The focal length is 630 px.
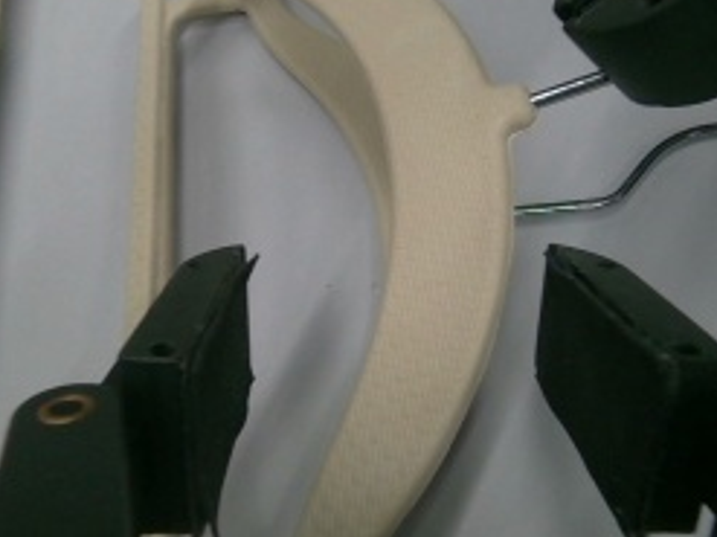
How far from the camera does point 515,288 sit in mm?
133

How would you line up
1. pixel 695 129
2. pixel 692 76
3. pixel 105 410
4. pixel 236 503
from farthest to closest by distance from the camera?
pixel 695 129 → pixel 236 503 → pixel 692 76 → pixel 105 410

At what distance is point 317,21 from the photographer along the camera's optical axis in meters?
0.16

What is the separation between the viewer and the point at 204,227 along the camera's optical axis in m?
0.14

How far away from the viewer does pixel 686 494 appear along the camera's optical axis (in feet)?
0.25

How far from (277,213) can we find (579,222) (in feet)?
0.22

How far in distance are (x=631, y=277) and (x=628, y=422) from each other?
0.02 meters

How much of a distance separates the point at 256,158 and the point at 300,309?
40mm

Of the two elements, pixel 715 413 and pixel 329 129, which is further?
pixel 329 129

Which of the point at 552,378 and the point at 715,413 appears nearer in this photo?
the point at 715,413

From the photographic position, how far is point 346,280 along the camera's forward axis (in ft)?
0.45

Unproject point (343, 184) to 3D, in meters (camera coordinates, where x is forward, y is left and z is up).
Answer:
(0.145, 0.004, 0.019)

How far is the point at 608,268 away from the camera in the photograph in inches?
3.60

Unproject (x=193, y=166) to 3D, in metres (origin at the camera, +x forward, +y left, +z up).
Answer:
(0.150, 0.040, 0.025)

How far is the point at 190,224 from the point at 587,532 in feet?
0.34

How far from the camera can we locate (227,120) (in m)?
0.15

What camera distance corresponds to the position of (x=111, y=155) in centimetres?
15.3

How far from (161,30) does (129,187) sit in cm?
4.5

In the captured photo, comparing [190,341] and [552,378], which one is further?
[552,378]

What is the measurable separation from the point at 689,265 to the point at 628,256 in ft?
0.04

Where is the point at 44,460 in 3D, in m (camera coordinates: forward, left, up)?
(0.056, 0.028, -0.017)

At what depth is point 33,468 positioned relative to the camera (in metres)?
0.06

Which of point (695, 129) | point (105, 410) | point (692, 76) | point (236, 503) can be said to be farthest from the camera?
point (695, 129)
